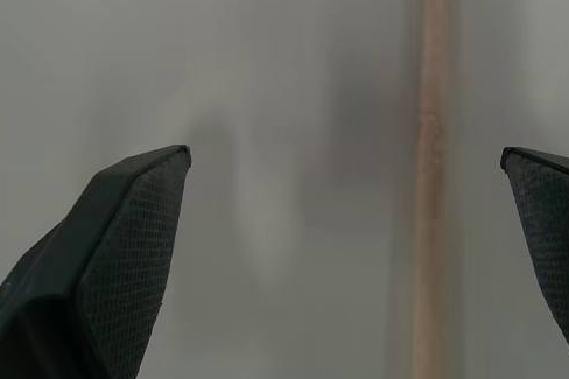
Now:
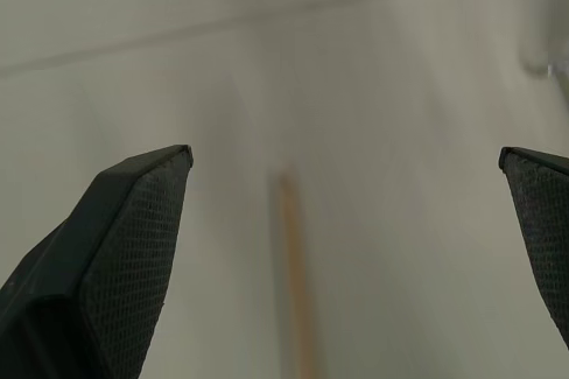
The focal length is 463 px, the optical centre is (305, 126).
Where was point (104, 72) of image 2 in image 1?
out of view
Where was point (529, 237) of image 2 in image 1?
on the gripper
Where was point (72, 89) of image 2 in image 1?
out of view
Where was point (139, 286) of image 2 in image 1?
on the gripper
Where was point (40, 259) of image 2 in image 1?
on the gripper
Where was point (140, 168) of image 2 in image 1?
on the gripper
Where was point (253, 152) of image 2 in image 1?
out of view
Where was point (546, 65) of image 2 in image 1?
out of view
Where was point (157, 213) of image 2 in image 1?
on the gripper
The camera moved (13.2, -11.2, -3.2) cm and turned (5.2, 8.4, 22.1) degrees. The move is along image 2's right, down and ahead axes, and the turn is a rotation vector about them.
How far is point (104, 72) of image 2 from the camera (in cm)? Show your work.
Match in image 1: out of view, so can't triangulate
Depth by eye ≈ 19.5 cm
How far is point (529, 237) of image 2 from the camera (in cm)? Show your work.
Match in image 1: it moves with the camera, so can't triangulate
Depth by eye ≈ 9.2 cm
